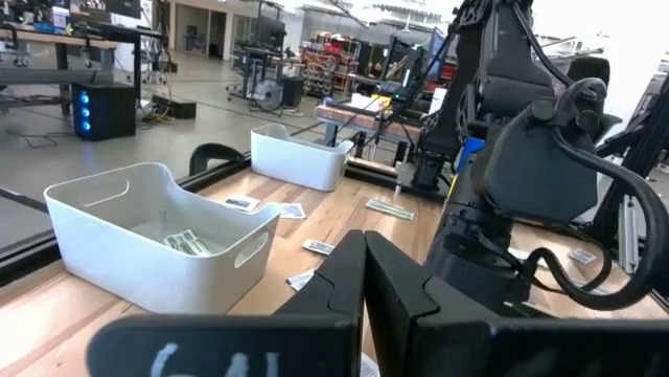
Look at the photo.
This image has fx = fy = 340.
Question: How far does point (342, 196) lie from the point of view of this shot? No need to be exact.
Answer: About 66 centimetres.

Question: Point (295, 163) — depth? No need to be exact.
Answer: About 67 centimetres.

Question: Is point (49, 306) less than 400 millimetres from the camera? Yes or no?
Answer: Yes.

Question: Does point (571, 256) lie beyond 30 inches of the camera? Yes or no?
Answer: No.

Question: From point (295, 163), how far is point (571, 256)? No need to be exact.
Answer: About 53 centimetres.

